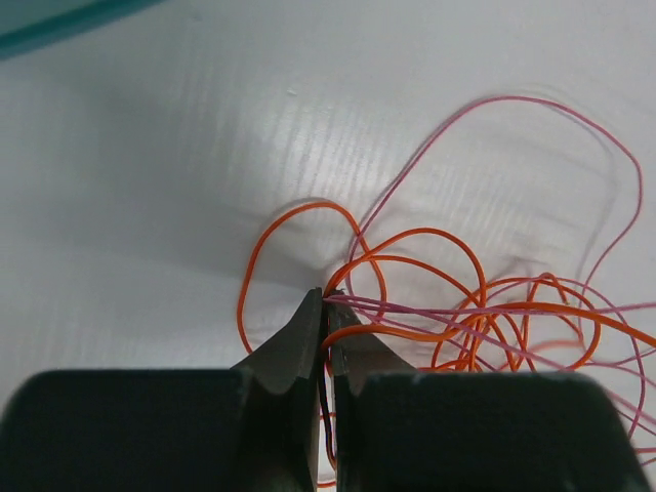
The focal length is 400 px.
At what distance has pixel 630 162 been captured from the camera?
0.582 ft

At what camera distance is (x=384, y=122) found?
0.145 m

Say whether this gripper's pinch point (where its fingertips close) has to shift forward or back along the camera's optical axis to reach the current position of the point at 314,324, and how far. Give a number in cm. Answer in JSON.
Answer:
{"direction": "back", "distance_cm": 4.3}

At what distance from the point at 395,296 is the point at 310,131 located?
78 mm

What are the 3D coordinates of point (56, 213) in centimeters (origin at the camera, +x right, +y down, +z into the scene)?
(-8.4, -1.4, 13.1)

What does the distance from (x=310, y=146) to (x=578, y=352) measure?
0.189 metres

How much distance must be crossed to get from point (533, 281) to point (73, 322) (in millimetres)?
196

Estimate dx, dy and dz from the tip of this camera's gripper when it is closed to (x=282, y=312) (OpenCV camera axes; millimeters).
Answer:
(-12, 6, 13)

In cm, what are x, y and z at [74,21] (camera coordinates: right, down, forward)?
(-6.8, -6.7, 11.4)

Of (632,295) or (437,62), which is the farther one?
(632,295)

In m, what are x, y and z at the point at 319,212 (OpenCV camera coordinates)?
(0.001, -0.016, 0.151)

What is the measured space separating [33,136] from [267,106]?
0.071 metres

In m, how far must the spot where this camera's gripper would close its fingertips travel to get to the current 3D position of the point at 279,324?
0.023

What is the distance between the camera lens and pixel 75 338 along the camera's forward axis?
0.482 feet

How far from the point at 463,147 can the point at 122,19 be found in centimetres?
12.4

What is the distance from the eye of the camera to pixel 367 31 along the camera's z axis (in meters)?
0.133

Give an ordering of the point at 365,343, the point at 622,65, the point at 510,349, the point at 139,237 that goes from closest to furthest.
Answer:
the point at 365,343
the point at 139,237
the point at 622,65
the point at 510,349

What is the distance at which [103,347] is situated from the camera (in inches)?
5.94

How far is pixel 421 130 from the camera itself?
0.149 meters

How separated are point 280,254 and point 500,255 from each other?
100mm

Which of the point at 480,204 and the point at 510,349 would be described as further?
the point at 510,349

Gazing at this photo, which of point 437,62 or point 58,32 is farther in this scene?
point 437,62

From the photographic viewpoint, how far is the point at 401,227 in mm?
161

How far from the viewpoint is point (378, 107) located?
0.142 metres

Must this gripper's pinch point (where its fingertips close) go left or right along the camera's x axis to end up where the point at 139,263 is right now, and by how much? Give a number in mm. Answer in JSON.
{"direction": "left", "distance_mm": 61}

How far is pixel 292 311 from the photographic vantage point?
163mm

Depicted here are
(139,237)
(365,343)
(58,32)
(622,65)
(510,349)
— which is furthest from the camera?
(510,349)
